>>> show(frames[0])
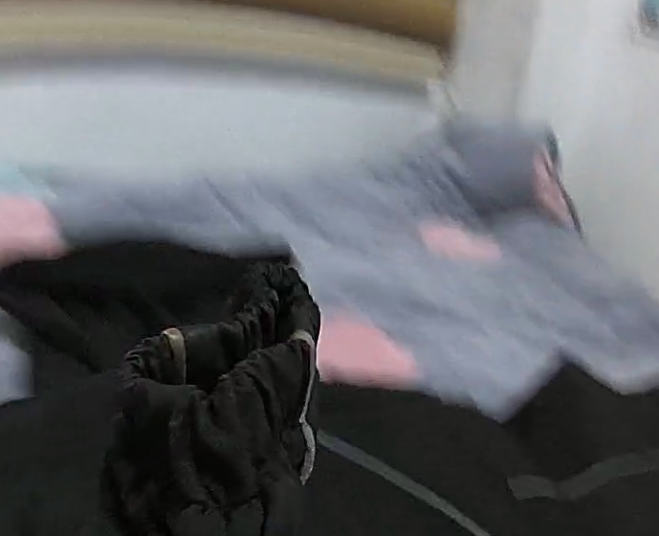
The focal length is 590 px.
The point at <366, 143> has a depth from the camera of 1.104 metres.
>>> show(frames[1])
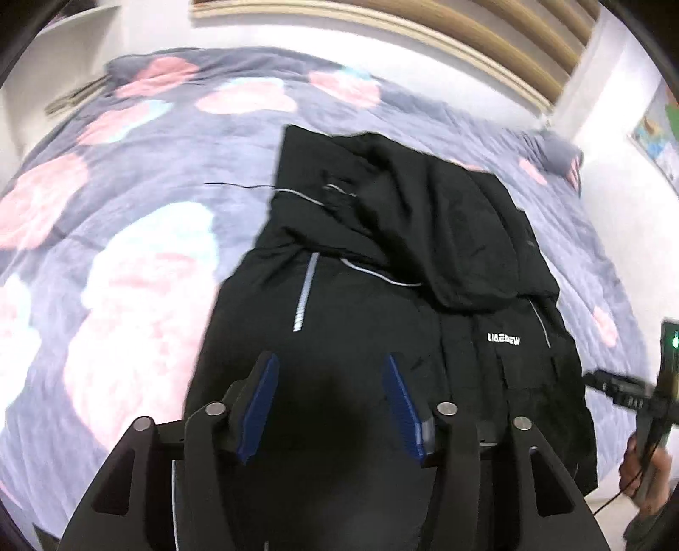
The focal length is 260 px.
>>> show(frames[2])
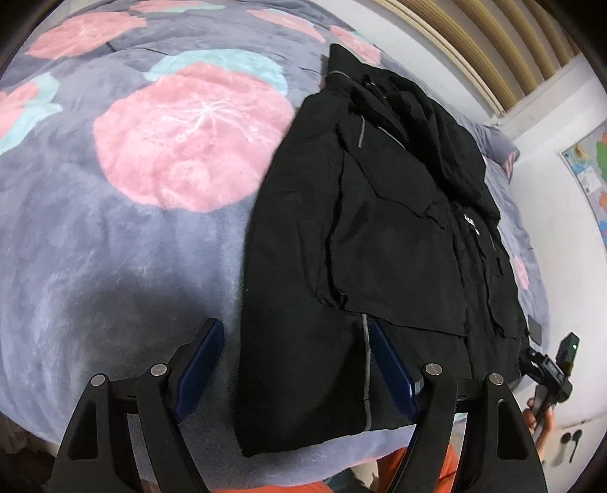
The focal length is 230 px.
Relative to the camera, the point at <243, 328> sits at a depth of 0.107 metres.
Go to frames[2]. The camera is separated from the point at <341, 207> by 0.150 metres.
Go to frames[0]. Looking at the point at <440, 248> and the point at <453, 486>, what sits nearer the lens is the point at <453, 486>.
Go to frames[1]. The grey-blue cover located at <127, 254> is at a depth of 0.231 metres.
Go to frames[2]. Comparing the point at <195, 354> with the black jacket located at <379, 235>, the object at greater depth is the black jacket located at <379, 235>.
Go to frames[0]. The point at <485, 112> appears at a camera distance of 1.094 metres.
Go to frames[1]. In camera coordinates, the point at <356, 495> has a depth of 0.160 metres.
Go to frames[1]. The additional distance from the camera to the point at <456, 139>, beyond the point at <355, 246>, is 0.317 metres.
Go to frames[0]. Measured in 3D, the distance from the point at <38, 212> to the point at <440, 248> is 0.560 metres.
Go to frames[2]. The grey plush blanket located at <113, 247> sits 0.093 metres from the camera.
